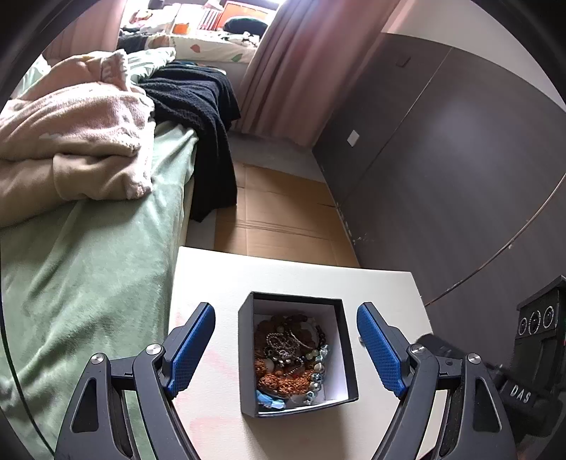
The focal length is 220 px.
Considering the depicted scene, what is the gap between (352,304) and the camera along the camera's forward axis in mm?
305

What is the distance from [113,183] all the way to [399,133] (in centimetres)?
108.4

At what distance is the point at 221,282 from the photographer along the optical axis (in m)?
0.247

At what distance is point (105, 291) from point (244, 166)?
111.4cm

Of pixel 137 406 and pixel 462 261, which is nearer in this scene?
pixel 137 406

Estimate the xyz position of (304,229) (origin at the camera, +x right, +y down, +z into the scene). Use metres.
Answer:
(0.095, -0.081, 1.036)

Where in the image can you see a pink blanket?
(71, 134)

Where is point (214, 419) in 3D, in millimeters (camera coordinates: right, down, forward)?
(-67, 166, 151)

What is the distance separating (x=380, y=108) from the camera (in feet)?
3.061

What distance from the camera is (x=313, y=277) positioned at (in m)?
0.307

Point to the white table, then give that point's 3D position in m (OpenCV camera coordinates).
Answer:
[318,272], at (0.050, 0.040, 0.316)

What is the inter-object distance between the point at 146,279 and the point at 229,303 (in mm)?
103

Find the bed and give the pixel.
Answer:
(88, 265)

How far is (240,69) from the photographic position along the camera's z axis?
102.2 cm

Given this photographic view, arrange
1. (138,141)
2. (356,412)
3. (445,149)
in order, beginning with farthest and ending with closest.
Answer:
(445,149) → (138,141) → (356,412)

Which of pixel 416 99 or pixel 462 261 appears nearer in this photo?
pixel 462 261

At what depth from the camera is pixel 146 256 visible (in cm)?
22.7

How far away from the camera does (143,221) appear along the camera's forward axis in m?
0.251

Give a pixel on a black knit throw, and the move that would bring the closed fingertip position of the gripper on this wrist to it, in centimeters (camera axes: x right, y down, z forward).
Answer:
[198, 106], offset (-22.0, -39.1, 31.2)

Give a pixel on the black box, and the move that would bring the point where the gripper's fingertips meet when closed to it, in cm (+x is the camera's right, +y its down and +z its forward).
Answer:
[248,354], offset (-3.1, 5.7, 3.6)

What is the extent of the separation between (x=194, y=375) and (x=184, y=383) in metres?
0.137

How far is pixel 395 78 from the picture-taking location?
2.639 feet
